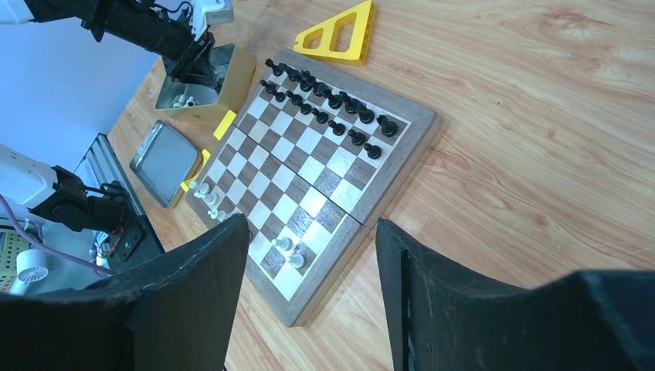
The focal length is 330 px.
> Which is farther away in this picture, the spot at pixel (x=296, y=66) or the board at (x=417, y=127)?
spot at pixel (x=296, y=66)
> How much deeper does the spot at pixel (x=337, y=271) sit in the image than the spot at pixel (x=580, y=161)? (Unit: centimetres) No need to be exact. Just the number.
8
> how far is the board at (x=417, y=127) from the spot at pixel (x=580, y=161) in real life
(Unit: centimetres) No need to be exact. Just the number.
15
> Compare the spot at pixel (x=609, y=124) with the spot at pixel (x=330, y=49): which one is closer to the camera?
spot at pixel (x=609, y=124)
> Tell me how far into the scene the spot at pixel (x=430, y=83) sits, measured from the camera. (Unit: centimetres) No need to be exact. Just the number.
39
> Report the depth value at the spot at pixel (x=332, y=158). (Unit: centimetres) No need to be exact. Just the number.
40
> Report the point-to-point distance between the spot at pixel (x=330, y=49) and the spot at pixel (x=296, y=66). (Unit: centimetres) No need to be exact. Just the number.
6
